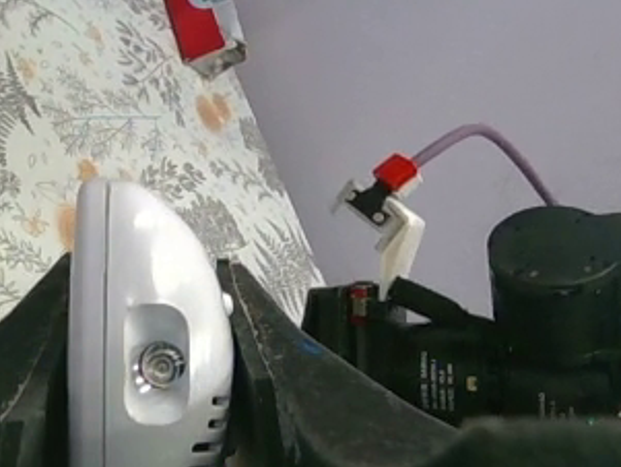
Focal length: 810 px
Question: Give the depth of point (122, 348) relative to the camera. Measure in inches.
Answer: Maybe 3.5 in.

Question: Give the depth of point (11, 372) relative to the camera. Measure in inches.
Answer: Maybe 3.4 in.

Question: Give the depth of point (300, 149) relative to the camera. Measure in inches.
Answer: Maybe 34.9 in.

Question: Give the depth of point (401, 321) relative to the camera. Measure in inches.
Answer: Maybe 17.8 in.

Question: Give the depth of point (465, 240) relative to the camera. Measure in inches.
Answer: Maybe 32.8 in.

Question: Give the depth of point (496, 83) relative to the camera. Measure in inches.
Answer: Maybe 32.1 in.

